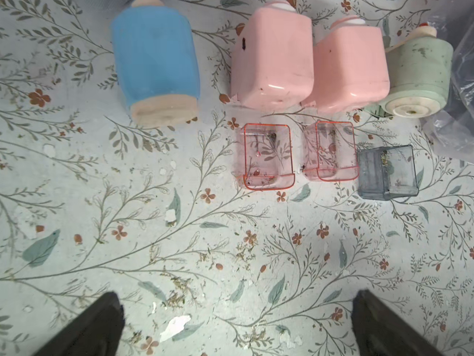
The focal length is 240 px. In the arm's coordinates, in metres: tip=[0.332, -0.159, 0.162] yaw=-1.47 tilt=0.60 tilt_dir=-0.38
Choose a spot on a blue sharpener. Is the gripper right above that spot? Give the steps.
Blue sharpener: pixel (154, 62)
Going straight down, the gripper lands at: (196, 227)
Offset right in the picture ~ -0.037 m
Offset up in the picture ~ 0.115 m
Picture right, in the arm's axes = (cos(yaw), sin(yaw)) = (cos(-1.47), sin(-1.47)) = (0.101, -0.995)
Picture up, in the arm's axes = (-sin(yaw), cos(yaw)) = (0.995, 0.101)
Move = offset right * picture right + offset up * picture up = -0.037 * (0.101, -0.995) + 0.115 * (0.995, 0.101) = (0.111, 0.048) m
Goal = tip + move = (0.332, -0.159) + (0.111, 0.048) = (0.443, -0.111) m
Length of the move = sqrt(0.111**2 + 0.048**2) = 0.121 m
Lined up (within 0.02 m)? 0.121 >= 0.02, so no
